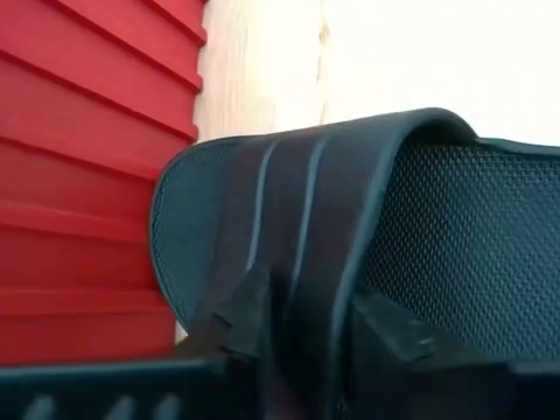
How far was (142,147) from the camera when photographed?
19.0 cm

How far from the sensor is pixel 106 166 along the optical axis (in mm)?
171

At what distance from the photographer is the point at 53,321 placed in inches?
5.91

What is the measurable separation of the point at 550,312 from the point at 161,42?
8.13 inches

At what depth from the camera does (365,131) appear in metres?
0.10

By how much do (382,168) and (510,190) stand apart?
0.157 ft

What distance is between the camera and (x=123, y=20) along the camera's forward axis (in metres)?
0.18

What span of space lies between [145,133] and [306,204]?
4.80 inches

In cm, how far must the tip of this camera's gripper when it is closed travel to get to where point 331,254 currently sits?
2.1

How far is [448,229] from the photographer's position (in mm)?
115

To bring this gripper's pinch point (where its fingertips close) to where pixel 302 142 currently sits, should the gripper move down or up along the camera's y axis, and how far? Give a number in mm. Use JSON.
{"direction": "up", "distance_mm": 40}

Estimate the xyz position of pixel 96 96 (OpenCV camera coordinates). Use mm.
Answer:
(-83, -51, 166)

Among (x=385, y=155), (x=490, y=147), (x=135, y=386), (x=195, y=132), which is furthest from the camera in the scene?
(x=195, y=132)

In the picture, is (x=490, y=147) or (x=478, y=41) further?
(x=478, y=41)

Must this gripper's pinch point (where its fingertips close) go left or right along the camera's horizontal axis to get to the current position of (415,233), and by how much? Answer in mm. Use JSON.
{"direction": "right", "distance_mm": 36}

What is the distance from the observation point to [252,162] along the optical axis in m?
0.13

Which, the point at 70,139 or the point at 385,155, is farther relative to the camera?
the point at 70,139

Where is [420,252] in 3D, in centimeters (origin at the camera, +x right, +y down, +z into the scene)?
(4.3, 1.3, 11.6)

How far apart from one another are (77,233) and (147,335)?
66 mm

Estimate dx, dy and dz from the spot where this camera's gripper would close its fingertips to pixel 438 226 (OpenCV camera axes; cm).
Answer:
(4.2, -1.5, 0.6)

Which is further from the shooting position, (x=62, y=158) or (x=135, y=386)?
(x=62, y=158)

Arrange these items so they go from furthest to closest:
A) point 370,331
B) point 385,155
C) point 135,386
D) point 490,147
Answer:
point 490,147 → point 385,155 → point 370,331 → point 135,386

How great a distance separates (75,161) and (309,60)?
12.0 cm

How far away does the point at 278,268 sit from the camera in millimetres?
110

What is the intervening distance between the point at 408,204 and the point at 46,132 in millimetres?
140

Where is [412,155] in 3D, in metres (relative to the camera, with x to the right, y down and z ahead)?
(0.041, -0.017, 0.118)

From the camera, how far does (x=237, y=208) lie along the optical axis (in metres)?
0.14
